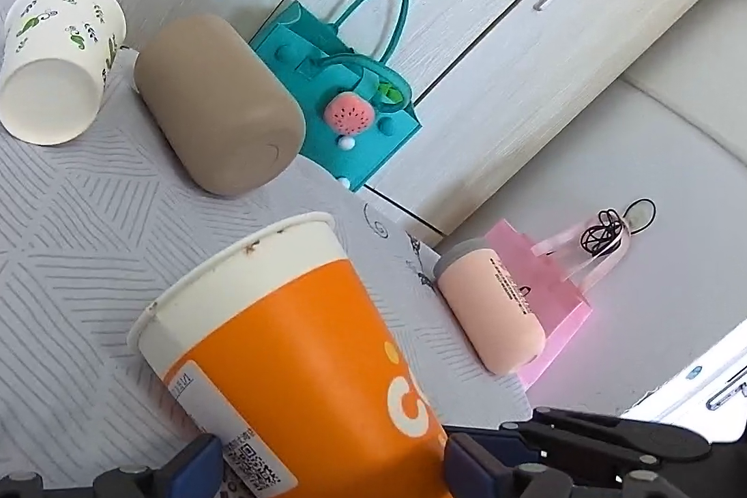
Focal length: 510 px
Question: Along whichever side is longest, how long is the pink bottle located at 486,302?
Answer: Around 0.117 metres.

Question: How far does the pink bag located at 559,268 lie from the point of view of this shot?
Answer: Around 0.908 metres.

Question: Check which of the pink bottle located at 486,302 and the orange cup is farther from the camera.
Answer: The pink bottle.

